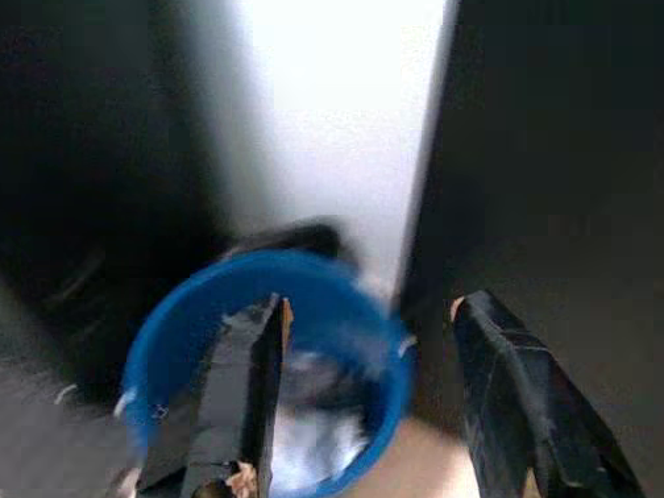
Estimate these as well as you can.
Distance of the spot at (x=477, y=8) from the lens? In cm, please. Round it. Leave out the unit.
39
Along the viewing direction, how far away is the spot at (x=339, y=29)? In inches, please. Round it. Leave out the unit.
26
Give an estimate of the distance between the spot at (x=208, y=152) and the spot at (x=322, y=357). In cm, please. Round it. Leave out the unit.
41
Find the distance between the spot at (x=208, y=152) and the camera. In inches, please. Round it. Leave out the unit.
37
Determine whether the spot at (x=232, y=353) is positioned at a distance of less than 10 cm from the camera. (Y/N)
Y
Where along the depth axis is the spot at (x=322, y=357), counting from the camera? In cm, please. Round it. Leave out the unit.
83
